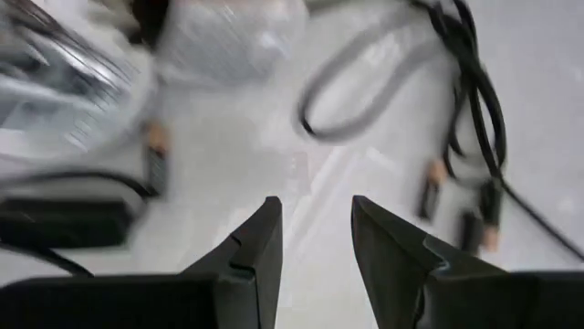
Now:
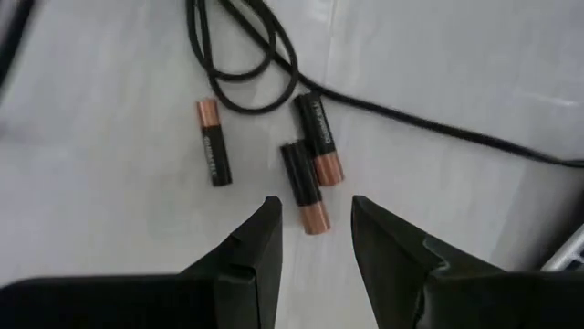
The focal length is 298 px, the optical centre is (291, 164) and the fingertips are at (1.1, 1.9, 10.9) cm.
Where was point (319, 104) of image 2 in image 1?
[502, 198]
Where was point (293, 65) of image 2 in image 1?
[499, 166]
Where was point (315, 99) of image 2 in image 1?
[504, 195]
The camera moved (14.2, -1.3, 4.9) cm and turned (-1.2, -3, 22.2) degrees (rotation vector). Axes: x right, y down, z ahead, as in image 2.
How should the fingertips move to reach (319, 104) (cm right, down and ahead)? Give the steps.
Same point in image 1: (502, 198)
Lens distortion: small
Without the rotation = (502, 198) rotated by (1.2, 3, -22.2) degrees = (522, 104)
Shift in x = 522 - 319 = 203 px
Pixels from centre = 522 - 291 = 231 px
Depth = (focal length · move right - pixels from centre · move ahead) / shift = (298 · 14.2 - 231 · 4.9) / 203 = (4231.6 - 1131.9) / 203 = 3099.7 / 203 = 15.3 cm
Right of the camera = (x - centre x) · depth / focal length = (319 - 291) · 15.3 / 298 = 1.4 cm
Down from the camera = (y - centre y) · depth / focal length = (104 - 164) · 15.3 / 298 = -3.1 cm
Offset = (right, down, depth) - fingertips = (1.4, -3.1, 15.3) - (1.1, 1.9, 10.9) = (0.3, -5.0, 4.4) cm
Would closing now pinch that exact spot? no
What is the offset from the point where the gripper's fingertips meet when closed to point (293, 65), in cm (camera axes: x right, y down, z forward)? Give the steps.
Same point in image 1: (499, 166)
Lens distortion: small
Without the rotation = (499, 166) rotated by (1.2, 3, -22.2) degrees = (507, 75)
Shift in x = 507 - 293 = 214 px
Pixels from centre = 507 - 291 = 216 px
Depth = (focal length · move right - pixels from centre · move ahead) / shift = (298 · 14.2 - 216 · 4.9) / 214 = (4231.6 - 1058.4) / 214 = 3173.2 / 214 = 14.8 cm
Right of the camera = (x - centre x) · depth / focal length = (293 - 291) · 14.8 / 298 = 0.1 cm
Down from the camera = (y - centre y) · depth / focal length = (65 - 164) · 14.8 / 298 = -4.9 cm
Offset = (right, down, depth) - fingertips = (0.1, -4.9, 14.8) - (1.1, 1.9, 10.9) = (-1.0, -6.8, 3.9) cm
Would closing now pinch that exact spot? no
